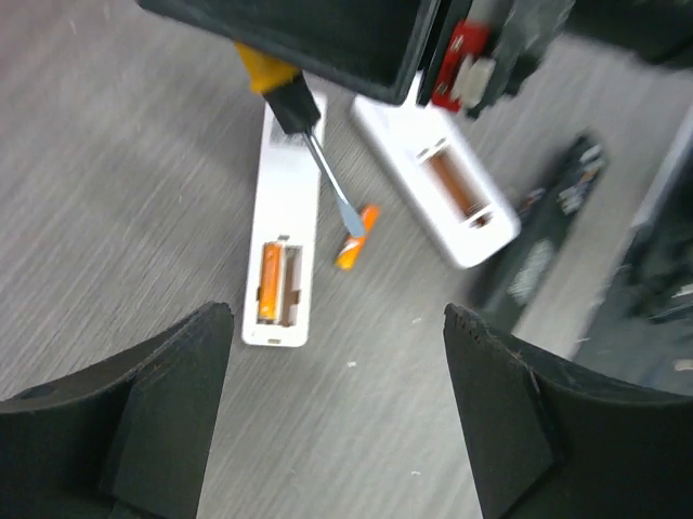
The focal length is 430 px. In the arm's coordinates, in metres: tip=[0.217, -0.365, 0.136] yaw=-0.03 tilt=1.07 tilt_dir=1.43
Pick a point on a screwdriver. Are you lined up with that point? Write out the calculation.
Screwdriver: at (277, 80)
Where the gripper would land if it went straight down: (307, 324)
Gap right in the image ≈ -0.024 m
Gap up in the image ≈ 0.066 m
Image right, in the arm's axes = (cos(yaw), sin(yaw)) = (cos(-0.03), sin(-0.03)) = (1.000, -0.030)
Image up, in the arm's axes = (-sin(yaw), cos(yaw)) = (0.030, 1.000)
Move = gap right × image right + gap up × image up = -0.024 × (1.000, -0.030) + 0.066 × (0.030, 1.000) = (-0.022, 0.067) m
New position = tip + move = (0.217, -0.365) + (-0.022, 0.067) = (0.195, -0.298) m
Length of the move = √((-0.022)² + 0.067²) = 0.071 m
Lined up (within 0.02 m)? 0.071 ≥ 0.02, so no
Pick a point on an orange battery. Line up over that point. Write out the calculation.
Orange battery: at (352, 248)
Where the gripper would land if it went straight down: (307, 324)
Gap right in the image ≈ 0.028 m
Gap up in the image ≈ 0.046 m
Image right, in the arm's axes = (cos(yaw), sin(yaw)) = (cos(-0.03), sin(-0.03)) = (1.000, -0.030)
Image up, in the arm's axes = (-sin(yaw), cos(yaw)) = (0.030, 1.000)
Move = gap right × image right + gap up × image up = 0.028 × (1.000, -0.030) + 0.046 × (0.030, 1.000) = (0.029, 0.045) m
New position = tip + move = (0.217, -0.365) + (0.029, 0.045) = (0.246, -0.320) m
Length of the move = √(0.029² + 0.045²) = 0.054 m
Lined up to begin with (within 0.02 m)? 0.054 ≥ 0.02, so no
